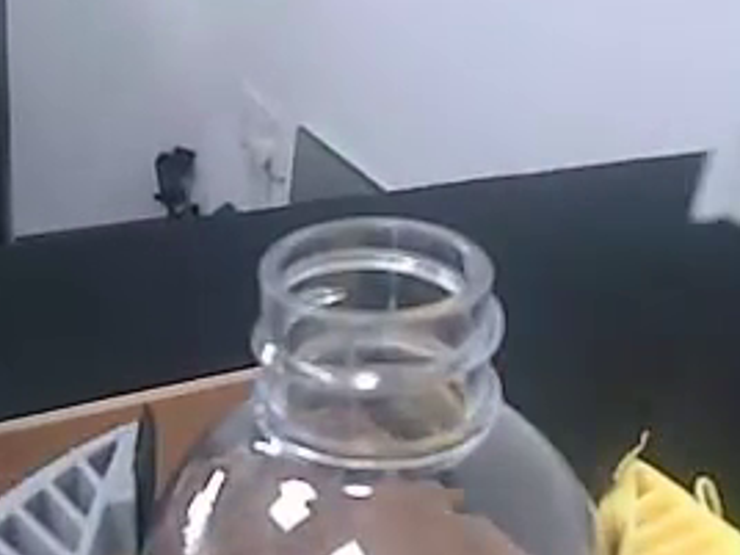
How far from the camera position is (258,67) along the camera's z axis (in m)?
1.699

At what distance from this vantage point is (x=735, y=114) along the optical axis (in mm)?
1005

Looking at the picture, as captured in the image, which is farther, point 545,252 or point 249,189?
point 249,189

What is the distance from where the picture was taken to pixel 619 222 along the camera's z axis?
0.613 meters

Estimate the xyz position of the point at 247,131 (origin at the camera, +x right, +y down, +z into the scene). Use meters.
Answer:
(-0.174, -0.208, 1.769)

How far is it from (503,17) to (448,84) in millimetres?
118

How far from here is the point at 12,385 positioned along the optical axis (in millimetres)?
429

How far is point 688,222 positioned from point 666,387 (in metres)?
0.163

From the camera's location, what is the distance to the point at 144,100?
6.404 feet

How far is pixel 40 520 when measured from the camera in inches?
4.33

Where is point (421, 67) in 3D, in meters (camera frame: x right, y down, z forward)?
(0.056, -0.229, 1.366)

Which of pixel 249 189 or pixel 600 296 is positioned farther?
pixel 249 189

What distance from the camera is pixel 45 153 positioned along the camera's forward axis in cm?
196.0

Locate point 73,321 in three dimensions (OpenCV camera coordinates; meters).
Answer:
(-0.113, 0.017, 0.474)

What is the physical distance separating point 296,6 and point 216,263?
110.6 centimetres

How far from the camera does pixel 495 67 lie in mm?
1254

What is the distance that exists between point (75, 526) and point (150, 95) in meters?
1.896

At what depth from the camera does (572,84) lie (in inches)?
45.80

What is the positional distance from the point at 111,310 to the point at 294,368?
38.7 cm

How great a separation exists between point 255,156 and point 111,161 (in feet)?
1.140
